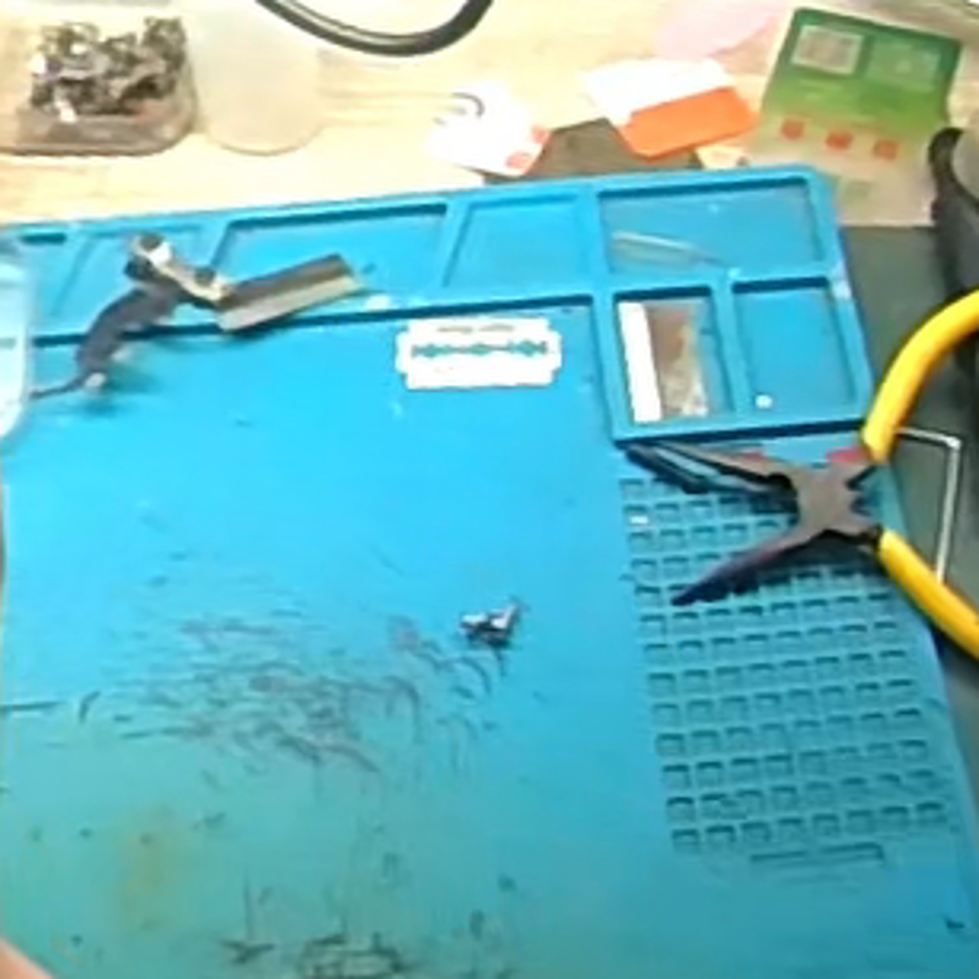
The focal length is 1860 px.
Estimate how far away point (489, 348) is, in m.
0.492
